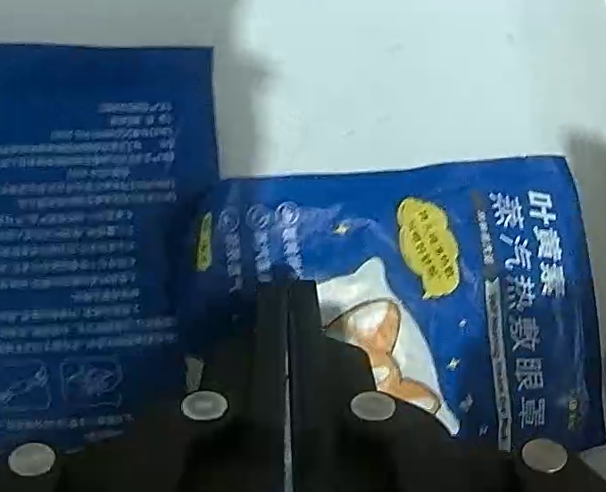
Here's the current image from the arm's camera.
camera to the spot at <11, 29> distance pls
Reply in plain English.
Around 11 cm.

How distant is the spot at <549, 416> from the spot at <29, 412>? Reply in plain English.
roughly 14 cm

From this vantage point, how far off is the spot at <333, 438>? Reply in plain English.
It's about 8 cm away.

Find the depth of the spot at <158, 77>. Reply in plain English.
The camera is 12 cm from the spot at <158, 77>.

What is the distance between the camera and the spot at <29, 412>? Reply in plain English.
10 cm from the camera.

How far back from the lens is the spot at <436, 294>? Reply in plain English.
Roughly 14 cm from the viewpoint.

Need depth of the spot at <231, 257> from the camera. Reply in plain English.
The camera is 12 cm from the spot at <231, 257>.

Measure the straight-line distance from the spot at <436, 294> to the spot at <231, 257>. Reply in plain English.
Around 5 cm.

